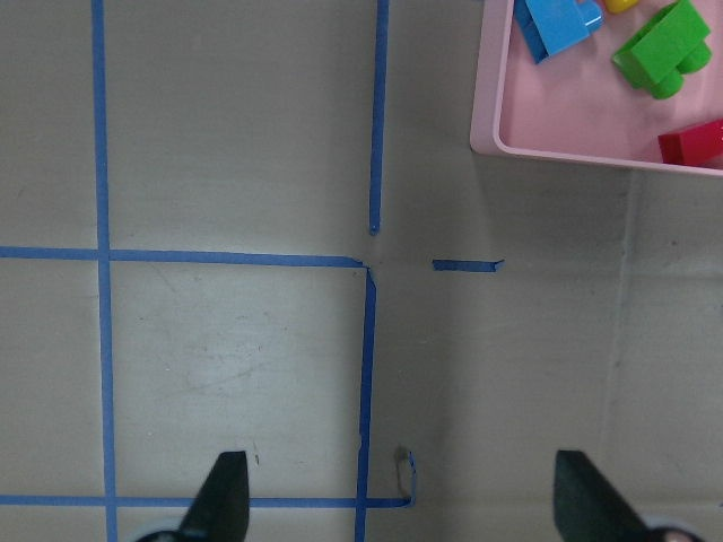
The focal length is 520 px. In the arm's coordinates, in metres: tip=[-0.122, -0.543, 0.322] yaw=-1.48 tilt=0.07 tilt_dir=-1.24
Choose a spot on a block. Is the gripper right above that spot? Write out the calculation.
Block: pixel (667, 50)
Spot straight below the gripper: (357, 301)
Offset right in the image ~ 0.259 m
Offset up in the image ~ 0.211 m
Image right, in the arm's axes = (cos(yaw), sin(yaw)) = (cos(-1.48), sin(-1.48)) = (0.091, -0.996)
Image up, in the arm's axes = (-sin(yaw), cos(yaw)) = (0.996, 0.091)
Move = offset right * image right + offset up * image up = 0.259 * (0.091, -0.996) + 0.211 * (0.996, 0.091) = (0.234, -0.239) m
New position = tip + move = (-0.122, -0.543) + (0.234, -0.239) = (0.112, -0.782) m
Distance to move = sqrt(0.234**2 + (-0.239)**2) = 0.334 m
Lined up (within 0.02 m)? 0.334 >= 0.02, so no
